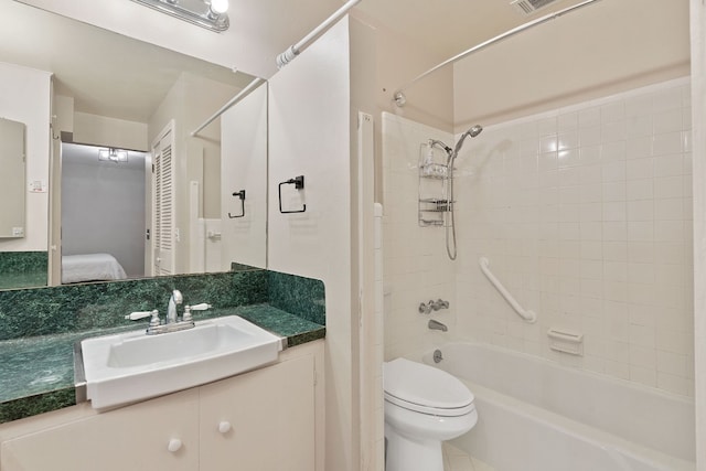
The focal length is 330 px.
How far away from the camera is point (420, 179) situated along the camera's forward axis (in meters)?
2.30

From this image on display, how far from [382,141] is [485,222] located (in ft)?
3.19

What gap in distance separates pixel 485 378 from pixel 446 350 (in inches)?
12.5

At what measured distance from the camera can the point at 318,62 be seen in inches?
53.9

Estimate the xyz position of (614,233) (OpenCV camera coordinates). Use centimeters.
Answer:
(146, -1, 183)

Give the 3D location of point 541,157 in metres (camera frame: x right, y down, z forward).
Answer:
(1.21, -0.51, 2.12)

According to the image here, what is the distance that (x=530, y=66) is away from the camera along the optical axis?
2189 mm

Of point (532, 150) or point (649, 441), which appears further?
point (532, 150)

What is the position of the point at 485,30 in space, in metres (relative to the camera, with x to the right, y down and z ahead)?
(0.88, -1.37, 2.19)

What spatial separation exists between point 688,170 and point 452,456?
1917 mm

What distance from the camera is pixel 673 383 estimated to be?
64.7 inches

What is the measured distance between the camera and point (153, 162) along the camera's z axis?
4.78 ft

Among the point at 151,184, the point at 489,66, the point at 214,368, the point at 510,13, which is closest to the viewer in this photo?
the point at 214,368

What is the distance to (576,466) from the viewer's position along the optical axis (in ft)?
4.90

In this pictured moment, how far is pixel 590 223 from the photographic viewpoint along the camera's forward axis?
1.92 meters

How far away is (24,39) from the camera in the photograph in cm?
118

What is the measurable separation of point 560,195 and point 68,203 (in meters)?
2.51

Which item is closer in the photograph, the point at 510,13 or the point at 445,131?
the point at 510,13

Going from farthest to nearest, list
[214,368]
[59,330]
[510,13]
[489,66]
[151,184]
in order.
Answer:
1. [489,66]
2. [510,13]
3. [151,184]
4. [59,330]
5. [214,368]

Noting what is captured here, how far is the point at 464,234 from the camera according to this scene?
2.50m

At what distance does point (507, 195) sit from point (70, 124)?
7.88 feet

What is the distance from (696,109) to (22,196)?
7.09 ft

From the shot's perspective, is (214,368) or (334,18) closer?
(214,368)
